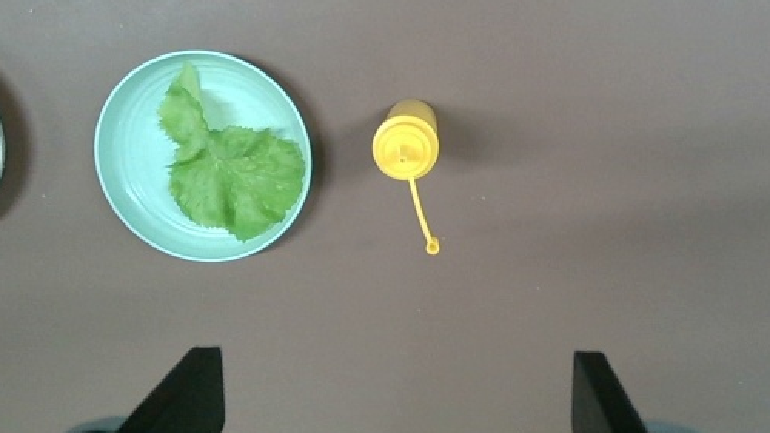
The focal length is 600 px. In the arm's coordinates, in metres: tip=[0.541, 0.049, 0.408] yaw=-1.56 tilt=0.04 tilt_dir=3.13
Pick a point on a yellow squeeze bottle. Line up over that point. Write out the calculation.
Yellow squeeze bottle: at (405, 140)
Where the gripper would land: (424, 173)
Offset right in the image ≈ -0.013 m
Offset up in the image ≈ 0.024 m
Image right, in the arm's axes = (cos(yaw), sin(yaw)) = (cos(-1.56), sin(-1.56)) = (0.011, -1.000)
Image up, in the arm's axes = (-sin(yaw), cos(yaw)) = (1.000, 0.011)
Move = offset right * image right + offset up * image up = -0.013 * (0.011, -1.000) + 0.024 * (1.000, 0.011) = (0.024, 0.013) m
New position = tip + move = (0.541, 0.049) + (0.024, 0.013) = (0.565, 0.062) m
Distance to move = sqrt(0.024^2 + 0.013^2) = 0.027 m
Lined up before the move (within 0.02 m)? 0.027 >= 0.02, so no
